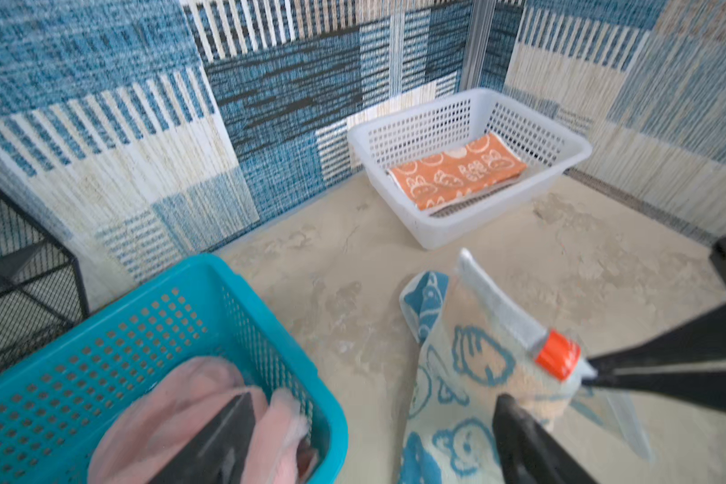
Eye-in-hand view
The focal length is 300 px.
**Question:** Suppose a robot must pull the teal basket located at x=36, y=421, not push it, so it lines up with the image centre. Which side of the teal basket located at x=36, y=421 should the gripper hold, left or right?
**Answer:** right

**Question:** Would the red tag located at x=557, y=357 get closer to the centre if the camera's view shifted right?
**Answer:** yes

